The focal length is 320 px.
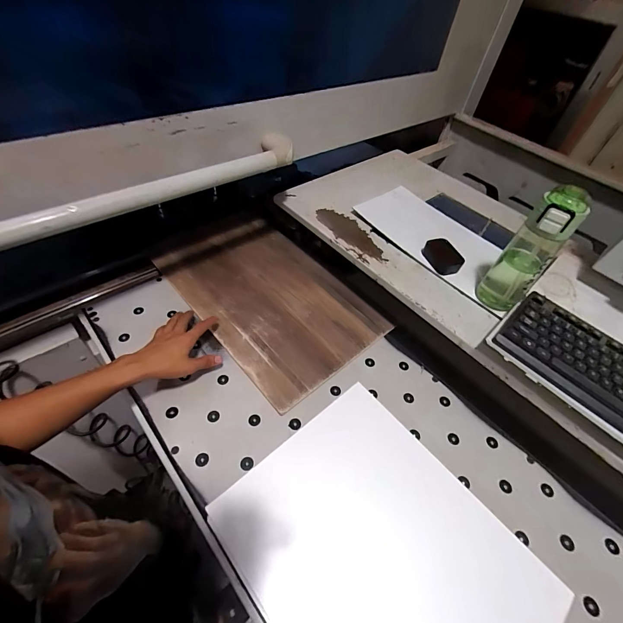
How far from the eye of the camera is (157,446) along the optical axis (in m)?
0.518

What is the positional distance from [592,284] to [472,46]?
785 mm

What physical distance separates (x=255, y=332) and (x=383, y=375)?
10.93 inches

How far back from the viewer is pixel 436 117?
98.1 cm

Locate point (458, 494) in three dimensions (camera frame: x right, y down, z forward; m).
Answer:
(0.217, 0.270, 0.474)

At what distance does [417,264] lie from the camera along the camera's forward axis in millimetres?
668

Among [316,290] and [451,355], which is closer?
[316,290]

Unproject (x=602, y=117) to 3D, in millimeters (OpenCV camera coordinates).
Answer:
(1031, -687, 1134)

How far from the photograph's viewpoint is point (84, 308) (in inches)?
27.04

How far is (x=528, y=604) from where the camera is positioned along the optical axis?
15.17 inches

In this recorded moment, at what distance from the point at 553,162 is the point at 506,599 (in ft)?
3.531

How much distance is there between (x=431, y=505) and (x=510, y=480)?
16.3cm

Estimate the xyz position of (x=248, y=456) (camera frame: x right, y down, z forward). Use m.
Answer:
(-0.102, 0.235, 0.518)

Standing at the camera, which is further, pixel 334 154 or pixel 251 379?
pixel 334 154

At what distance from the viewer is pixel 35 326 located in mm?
669

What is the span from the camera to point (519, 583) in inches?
15.73

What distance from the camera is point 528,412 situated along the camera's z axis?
0.881 meters

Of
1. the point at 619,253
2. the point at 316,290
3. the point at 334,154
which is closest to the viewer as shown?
the point at 619,253

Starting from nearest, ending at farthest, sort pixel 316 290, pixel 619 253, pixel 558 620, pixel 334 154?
1. pixel 558 620
2. pixel 619 253
3. pixel 316 290
4. pixel 334 154

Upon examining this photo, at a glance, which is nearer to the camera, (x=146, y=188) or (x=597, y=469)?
(x=146, y=188)

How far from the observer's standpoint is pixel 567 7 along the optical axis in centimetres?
89.6

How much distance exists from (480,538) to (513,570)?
1.78 inches

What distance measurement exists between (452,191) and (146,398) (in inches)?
34.66
